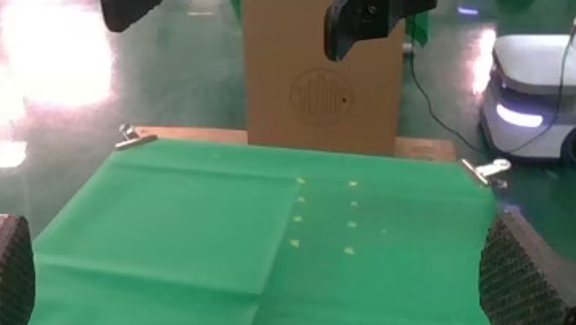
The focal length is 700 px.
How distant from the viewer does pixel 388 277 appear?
883 mm

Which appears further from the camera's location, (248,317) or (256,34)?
(256,34)

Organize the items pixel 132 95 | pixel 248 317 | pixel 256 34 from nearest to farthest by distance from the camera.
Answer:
1. pixel 248 317
2. pixel 256 34
3. pixel 132 95

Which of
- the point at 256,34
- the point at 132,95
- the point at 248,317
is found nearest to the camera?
the point at 248,317

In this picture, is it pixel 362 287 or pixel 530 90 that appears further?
pixel 530 90

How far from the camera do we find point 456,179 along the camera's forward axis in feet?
3.594

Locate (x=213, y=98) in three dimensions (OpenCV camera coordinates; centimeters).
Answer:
(-34.4, -28.4, 315.4)

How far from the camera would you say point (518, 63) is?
256.0 cm

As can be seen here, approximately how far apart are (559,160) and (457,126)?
0.496 m

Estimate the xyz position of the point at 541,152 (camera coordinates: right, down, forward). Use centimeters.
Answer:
(86.0, -3.2, 251.4)

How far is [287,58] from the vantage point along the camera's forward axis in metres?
1.911

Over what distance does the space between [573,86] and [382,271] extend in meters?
1.750

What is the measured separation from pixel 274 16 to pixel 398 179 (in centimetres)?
88.8

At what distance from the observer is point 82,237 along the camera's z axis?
0.941 m

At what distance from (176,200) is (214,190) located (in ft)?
0.204

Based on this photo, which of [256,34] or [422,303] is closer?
[422,303]

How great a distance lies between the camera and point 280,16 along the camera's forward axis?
6.078 ft

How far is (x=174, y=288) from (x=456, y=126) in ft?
7.433

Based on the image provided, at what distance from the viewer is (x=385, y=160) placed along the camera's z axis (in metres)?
1.143

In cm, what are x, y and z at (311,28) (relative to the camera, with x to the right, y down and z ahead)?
(5.5, -34.8, 186.2)

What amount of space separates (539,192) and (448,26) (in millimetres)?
1747

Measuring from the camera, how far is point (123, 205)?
1.012m

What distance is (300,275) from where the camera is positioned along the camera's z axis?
88.2 cm
